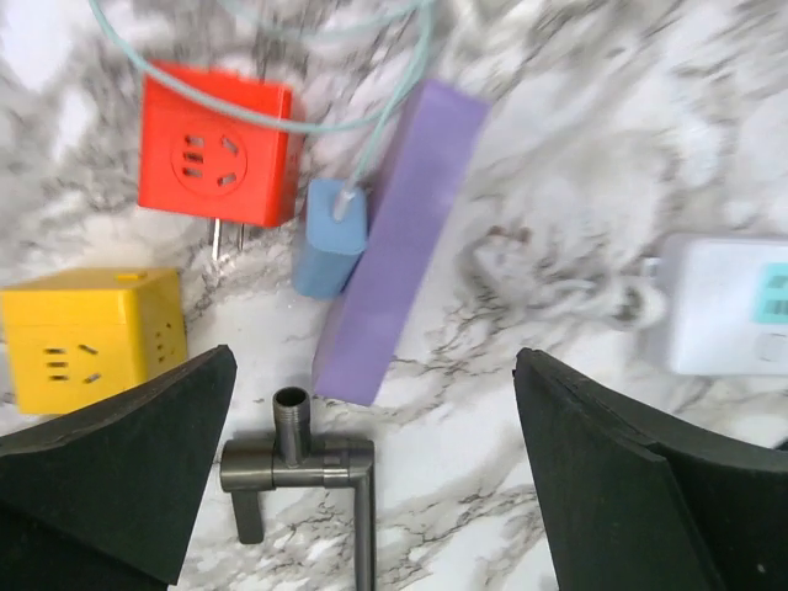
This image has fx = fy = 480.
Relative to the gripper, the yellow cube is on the left.
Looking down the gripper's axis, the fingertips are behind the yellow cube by 0.04 m.
